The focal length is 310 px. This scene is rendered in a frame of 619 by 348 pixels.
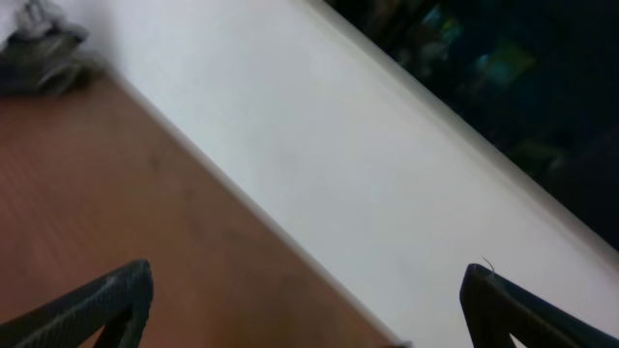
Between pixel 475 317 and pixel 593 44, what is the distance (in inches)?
59.20

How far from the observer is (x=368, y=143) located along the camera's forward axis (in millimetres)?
534

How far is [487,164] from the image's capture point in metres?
0.476

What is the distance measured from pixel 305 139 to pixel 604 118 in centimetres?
124.5

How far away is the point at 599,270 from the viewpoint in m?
0.460

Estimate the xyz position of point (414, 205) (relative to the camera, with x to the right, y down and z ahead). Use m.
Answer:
(0.184, 0.056, 0.534)

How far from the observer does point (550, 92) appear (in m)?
1.206

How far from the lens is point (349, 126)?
0.537 m

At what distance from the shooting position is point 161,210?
0.514m

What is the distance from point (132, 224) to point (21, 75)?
11.66 inches

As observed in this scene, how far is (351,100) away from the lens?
524mm

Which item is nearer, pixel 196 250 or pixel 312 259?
pixel 196 250

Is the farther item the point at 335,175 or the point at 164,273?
the point at 335,175

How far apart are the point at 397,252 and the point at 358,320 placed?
0.158m

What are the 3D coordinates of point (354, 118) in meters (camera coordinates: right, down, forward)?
(0.081, -0.091, 0.531)

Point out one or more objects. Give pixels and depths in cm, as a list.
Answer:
- white wall [368,145]: 53.5 cm

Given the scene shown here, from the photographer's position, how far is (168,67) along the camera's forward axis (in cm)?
64.7

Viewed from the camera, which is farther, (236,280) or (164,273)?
(236,280)
